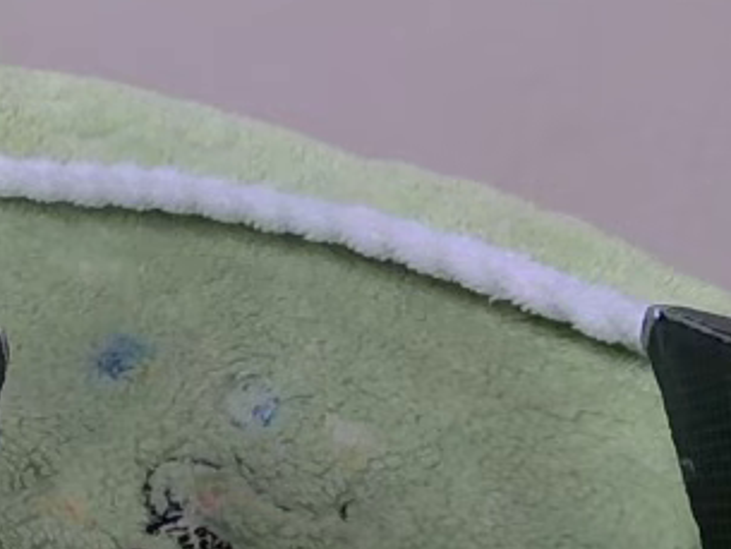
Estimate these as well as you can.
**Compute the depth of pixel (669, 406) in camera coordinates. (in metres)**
0.104m

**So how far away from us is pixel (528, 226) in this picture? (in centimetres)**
18.9cm

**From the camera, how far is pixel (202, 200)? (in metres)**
0.190m

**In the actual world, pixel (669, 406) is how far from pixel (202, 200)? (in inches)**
4.4in

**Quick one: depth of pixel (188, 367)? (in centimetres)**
16.6cm

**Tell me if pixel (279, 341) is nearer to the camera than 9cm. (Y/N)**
N

